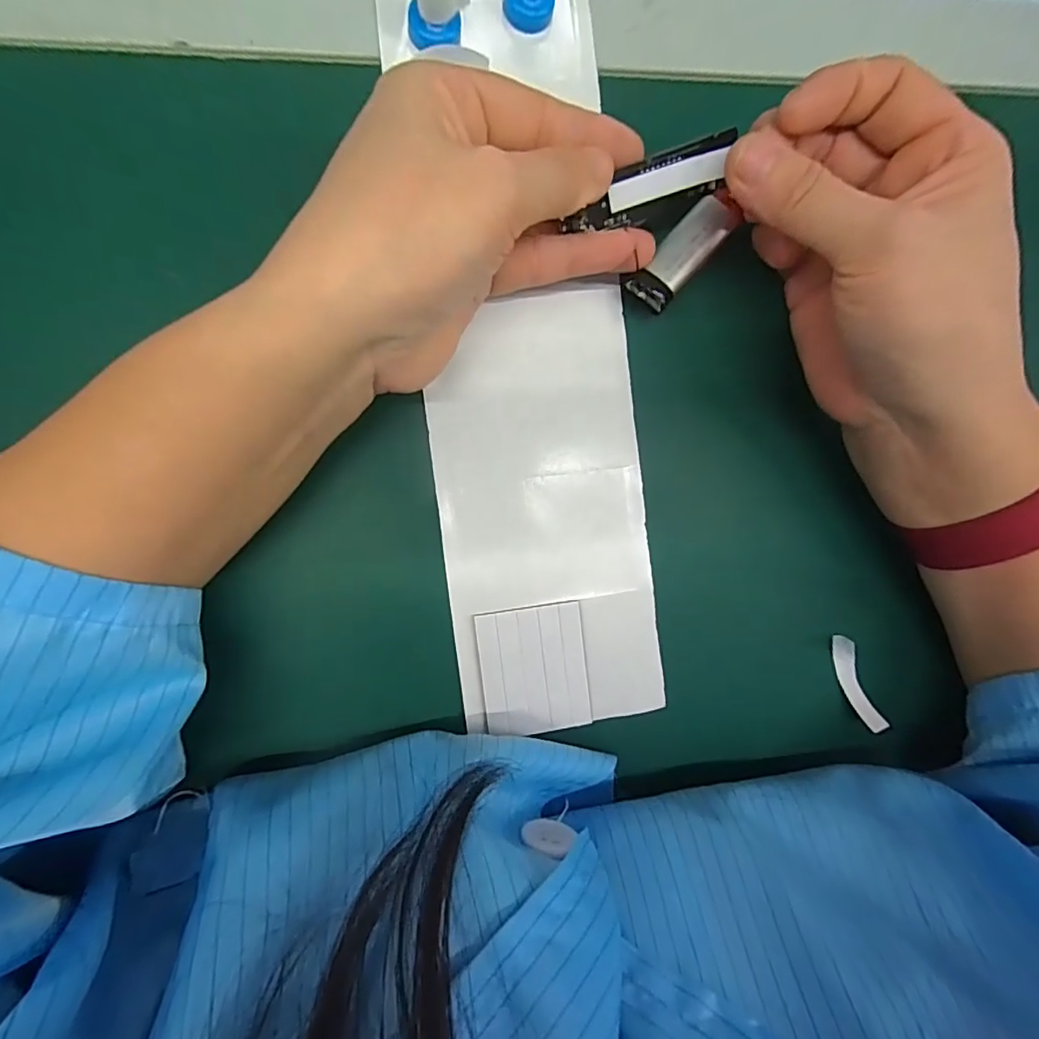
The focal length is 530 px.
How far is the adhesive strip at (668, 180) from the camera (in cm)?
17.6
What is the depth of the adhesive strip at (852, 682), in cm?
22.3
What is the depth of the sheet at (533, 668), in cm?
20.4
